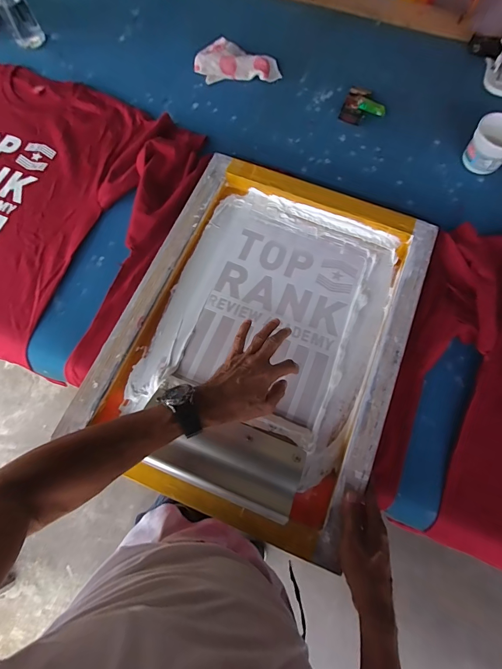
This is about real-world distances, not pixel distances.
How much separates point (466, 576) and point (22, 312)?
166.0 centimetres

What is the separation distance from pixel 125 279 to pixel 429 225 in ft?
1.912

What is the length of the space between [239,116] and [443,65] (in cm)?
53.0

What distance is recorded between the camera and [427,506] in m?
0.519

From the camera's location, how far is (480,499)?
51.3 centimetres

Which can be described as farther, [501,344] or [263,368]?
[501,344]

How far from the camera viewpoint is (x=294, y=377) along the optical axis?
57.9 cm

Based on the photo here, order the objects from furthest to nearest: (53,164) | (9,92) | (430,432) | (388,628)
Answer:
(9,92) → (53,164) → (430,432) → (388,628)

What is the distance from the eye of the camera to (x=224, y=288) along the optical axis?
2.074 ft

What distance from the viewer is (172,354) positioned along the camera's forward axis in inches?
23.07

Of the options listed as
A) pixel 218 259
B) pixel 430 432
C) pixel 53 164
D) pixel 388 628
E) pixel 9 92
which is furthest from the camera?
pixel 9 92

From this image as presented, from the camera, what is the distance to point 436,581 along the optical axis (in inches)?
49.35

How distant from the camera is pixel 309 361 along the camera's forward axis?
58.9cm

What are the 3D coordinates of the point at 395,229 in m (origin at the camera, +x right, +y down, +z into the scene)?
(0.272, -0.198, 0.643)

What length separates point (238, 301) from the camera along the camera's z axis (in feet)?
2.050

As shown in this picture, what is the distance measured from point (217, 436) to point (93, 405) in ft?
0.667

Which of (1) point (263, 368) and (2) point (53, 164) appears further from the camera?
(2) point (53, 164)

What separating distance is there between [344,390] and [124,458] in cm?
35.5

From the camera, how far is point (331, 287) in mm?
633

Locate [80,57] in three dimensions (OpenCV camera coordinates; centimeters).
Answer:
(-42.3, -68.7, 84.3)

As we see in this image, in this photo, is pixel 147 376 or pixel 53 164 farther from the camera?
pixel 53 164

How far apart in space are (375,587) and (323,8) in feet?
4.248

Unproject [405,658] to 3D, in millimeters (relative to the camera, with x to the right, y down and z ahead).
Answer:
(537, 1128, 1186)
